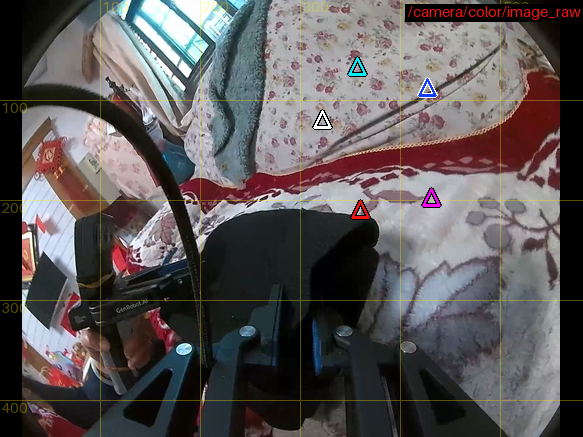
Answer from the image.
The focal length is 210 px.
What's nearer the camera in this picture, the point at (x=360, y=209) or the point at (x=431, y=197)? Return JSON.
{"estimate": "point at (x=431, y=197)"}
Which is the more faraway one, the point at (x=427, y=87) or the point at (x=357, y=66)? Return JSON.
{"estimate": "point at (x=357, y=66)"}
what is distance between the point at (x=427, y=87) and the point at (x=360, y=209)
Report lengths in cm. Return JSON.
{"estimate_cm": 26.6}
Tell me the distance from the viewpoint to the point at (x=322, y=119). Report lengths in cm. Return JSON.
{"estimate_cm": 39.2}
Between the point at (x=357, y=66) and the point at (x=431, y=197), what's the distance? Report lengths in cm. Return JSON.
{"estimate_cm": 33.9}
